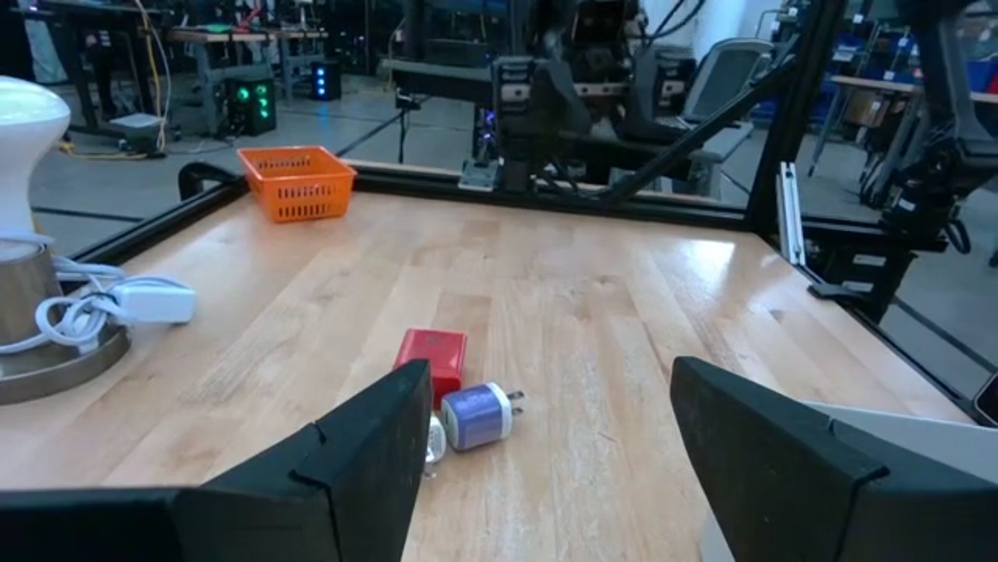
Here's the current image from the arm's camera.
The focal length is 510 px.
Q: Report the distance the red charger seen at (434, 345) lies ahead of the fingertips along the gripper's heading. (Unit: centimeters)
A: Still 21.5 centimeters.
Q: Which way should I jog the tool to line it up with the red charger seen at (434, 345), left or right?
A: I'd say left.
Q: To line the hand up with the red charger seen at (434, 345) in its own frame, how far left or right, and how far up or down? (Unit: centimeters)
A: Move 5.8 centimeters to the left and 10.1 centimeters down.
